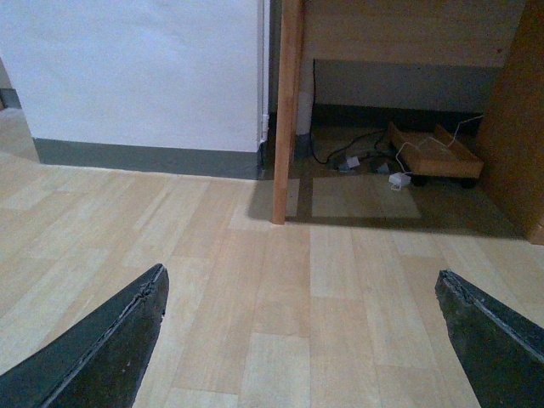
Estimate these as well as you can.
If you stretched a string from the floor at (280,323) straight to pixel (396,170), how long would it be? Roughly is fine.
36 inches.
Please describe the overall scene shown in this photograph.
The photograph shows an indoor room with a light wood-patterned floor and a white wall that has a dark grey skirting along its base. On the right, beneath a wooden piece of furniture, there are several cables and a low wooden item on the floor. Two dark gripper fingers are visible at the lower left and lower right edges.
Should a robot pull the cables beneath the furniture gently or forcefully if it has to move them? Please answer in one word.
Gently
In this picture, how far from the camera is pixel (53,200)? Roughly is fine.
44 inches.
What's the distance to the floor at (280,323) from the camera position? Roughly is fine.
29 inches.
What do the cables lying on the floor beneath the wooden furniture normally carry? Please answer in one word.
Electricity
